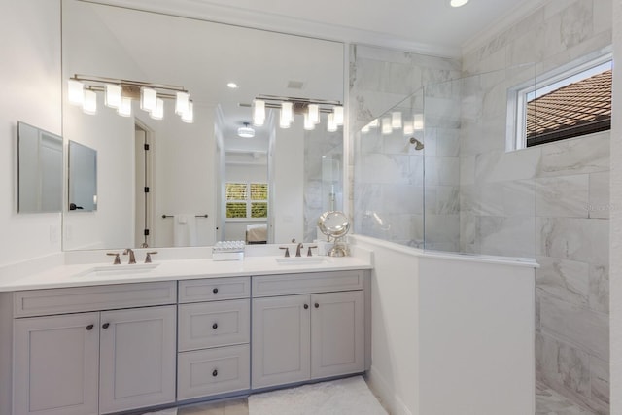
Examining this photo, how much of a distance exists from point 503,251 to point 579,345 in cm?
91

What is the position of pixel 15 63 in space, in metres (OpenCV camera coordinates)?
(-1.70, -0.83, 1.61)

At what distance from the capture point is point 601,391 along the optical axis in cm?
169

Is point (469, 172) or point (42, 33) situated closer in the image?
point (42, 33)

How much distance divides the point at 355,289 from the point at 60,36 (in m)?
2.81

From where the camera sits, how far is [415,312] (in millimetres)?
1615

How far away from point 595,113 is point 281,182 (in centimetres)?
226

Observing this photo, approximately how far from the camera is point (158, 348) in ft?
5.66

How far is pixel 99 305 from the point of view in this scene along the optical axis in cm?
165

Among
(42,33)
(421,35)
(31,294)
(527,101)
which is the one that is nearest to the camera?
(31,294)

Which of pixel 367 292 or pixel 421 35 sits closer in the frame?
pixel 367 292

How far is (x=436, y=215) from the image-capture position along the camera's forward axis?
2410 millimetres

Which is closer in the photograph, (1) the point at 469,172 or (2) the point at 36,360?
(2) the point at 36,360

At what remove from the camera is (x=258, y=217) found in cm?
249

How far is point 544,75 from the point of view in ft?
6.93

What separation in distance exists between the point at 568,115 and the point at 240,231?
262 cm

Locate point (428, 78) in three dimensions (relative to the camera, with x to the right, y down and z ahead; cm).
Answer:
(118, -130, 280)

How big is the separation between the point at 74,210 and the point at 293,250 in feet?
5.48

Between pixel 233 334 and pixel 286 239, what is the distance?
91 centimetres

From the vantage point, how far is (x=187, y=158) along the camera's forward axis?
231 centimetres

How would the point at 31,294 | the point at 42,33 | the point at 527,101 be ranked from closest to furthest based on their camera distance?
the point at 31,294, the point at 42,33, the point at 527,101

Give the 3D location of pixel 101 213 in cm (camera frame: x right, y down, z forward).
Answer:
(-159, 4, 212)

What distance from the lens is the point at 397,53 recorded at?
274 centimetres
